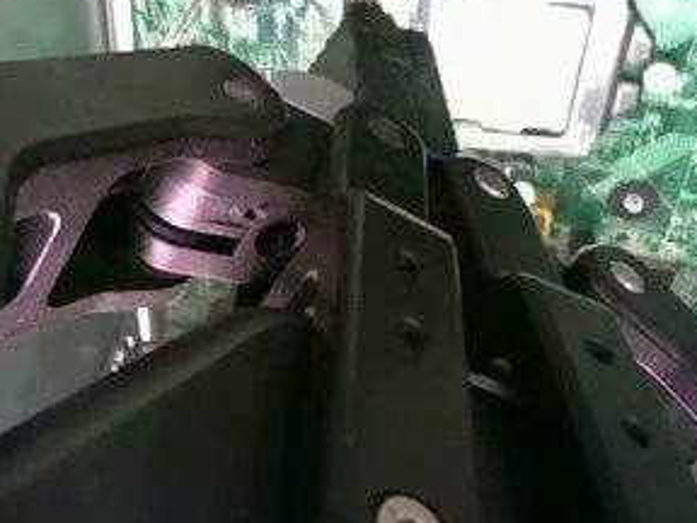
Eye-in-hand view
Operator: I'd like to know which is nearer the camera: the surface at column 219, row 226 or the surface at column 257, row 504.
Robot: The surface at column 257, row 504
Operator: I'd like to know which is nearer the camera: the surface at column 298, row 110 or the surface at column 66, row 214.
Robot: The surface at column 66, row 214
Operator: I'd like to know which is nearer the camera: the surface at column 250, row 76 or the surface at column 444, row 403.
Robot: The surface at column 444, row 403
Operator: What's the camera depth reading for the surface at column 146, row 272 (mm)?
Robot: 117 mm
